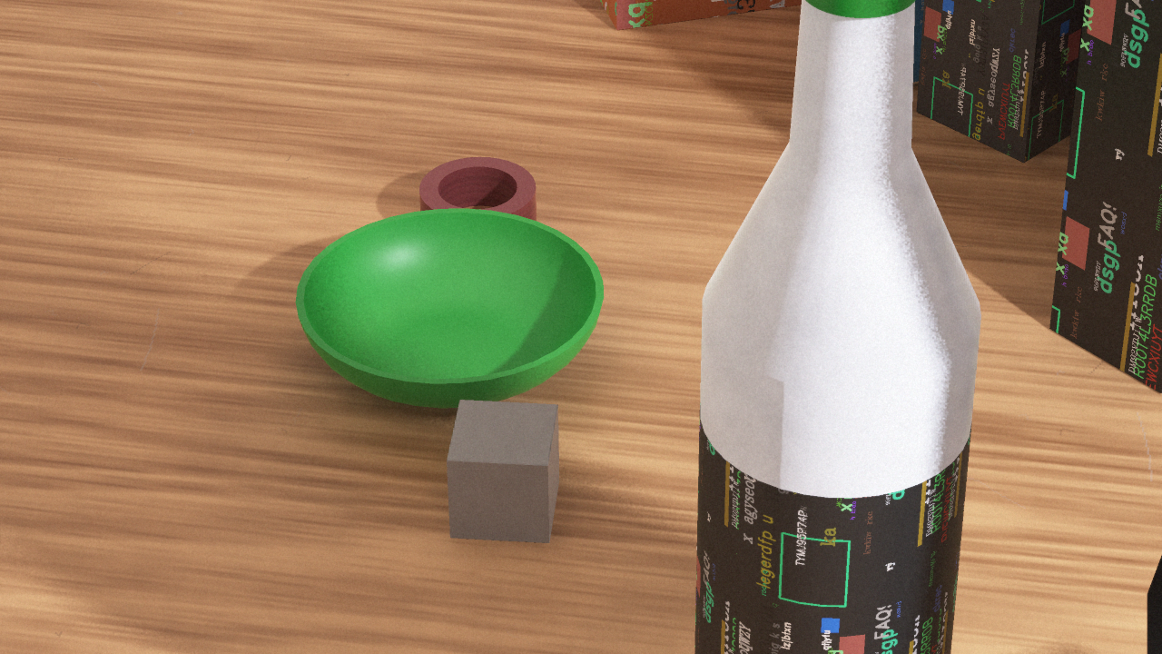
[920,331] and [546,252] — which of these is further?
[546,252]

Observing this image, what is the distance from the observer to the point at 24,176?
1165mm

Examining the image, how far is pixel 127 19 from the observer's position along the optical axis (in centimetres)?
127.5

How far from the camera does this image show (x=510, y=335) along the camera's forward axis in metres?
1.062

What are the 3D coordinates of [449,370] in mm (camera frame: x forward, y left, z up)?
(1044, 49, -16)

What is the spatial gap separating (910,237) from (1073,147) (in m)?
0.313

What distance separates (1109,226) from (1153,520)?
0.114 m

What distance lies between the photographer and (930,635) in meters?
0.792

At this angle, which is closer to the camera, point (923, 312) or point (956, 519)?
point (923, 312)

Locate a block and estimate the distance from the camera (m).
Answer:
(503, 470), 0.950 m

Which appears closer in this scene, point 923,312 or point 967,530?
point 923,312

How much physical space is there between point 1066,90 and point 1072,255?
14.5 cm

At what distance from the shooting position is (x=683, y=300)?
1.087 m

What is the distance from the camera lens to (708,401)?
30.01 inches

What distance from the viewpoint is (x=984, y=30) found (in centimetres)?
115.1

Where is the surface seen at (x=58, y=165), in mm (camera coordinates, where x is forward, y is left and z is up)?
(1172, 221, 68)

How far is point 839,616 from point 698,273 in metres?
0.346

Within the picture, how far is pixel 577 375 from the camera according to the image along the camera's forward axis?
1.047 m
